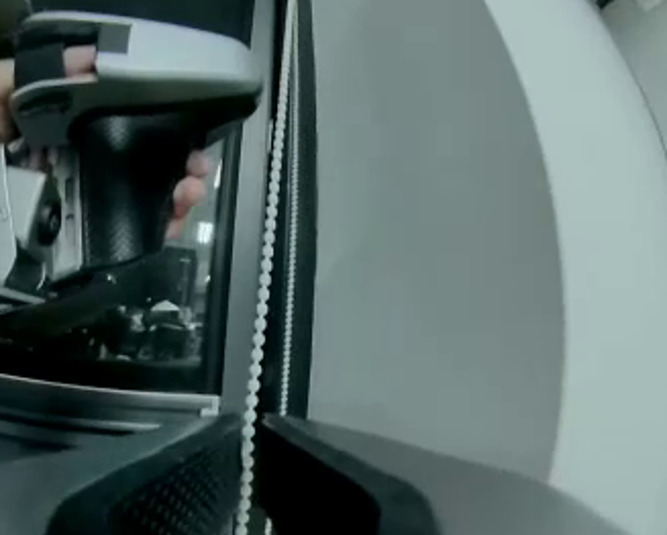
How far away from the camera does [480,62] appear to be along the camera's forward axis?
0.16 m

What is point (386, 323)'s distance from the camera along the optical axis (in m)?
0.24

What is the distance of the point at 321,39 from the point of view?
0.35 m

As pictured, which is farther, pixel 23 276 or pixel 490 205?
pixel 490 205

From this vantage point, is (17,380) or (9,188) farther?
(17,380)

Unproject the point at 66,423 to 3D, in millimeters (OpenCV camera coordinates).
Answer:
(-268, 174, 225)

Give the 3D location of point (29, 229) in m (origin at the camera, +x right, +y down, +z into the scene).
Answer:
(-0.098, -0.012, 0.068)

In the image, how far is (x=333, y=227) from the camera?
31.2 centimetres

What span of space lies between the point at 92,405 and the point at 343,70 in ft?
1.47

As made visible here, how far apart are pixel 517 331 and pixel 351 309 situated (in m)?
0.15

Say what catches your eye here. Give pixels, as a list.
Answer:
- chain (270,209)

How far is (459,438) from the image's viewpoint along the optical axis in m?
0.17

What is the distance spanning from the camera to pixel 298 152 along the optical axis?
336 millimetres

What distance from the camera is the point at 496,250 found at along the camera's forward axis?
168 millimetres

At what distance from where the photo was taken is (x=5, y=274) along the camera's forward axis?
0.196 feet

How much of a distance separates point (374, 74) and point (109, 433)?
1.461ft

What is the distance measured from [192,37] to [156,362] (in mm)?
310

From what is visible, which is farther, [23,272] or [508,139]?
[508,139]
